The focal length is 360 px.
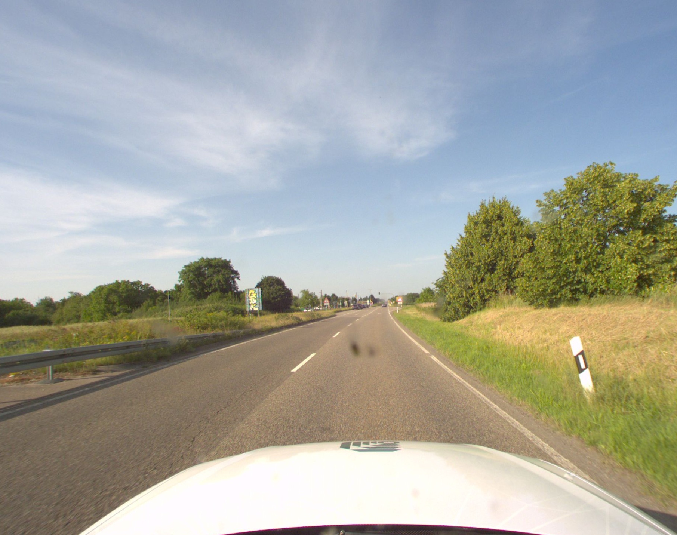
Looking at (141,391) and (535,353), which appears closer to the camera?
(141,391)

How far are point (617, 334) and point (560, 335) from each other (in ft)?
6.17

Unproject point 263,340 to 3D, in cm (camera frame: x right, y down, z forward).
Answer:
(-324, 321, 1596)

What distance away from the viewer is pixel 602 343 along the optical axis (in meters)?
7.24

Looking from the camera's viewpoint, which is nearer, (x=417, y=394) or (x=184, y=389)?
(x=417, y=394)

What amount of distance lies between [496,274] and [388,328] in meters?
8.71

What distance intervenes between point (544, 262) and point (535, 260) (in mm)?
345

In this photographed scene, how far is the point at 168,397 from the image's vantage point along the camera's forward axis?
6.09m

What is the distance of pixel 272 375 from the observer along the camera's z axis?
7.73 m

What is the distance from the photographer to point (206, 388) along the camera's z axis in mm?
6728

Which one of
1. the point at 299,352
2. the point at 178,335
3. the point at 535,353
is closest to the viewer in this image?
the point at 535,353

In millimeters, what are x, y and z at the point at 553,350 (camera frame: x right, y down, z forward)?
(5085, 1938, 8048)

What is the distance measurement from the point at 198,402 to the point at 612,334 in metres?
8.31

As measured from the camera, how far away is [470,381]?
21.9ft

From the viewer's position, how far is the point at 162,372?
27.8ft

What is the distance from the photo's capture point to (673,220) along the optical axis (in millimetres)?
13196

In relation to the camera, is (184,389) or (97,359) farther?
(97,359)

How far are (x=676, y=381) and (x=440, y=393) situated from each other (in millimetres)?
3280

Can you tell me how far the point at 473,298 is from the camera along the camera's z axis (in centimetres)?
2440

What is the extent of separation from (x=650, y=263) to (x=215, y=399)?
45.4 feet

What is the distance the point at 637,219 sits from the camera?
12.0 metres

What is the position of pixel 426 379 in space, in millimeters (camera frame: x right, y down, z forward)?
(1775, 2210, 6933)

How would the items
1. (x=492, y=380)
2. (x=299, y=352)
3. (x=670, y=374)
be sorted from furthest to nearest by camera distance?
1. (x=299, y=352)
2. (x=492, y=380)
3. (x=670, y=374)
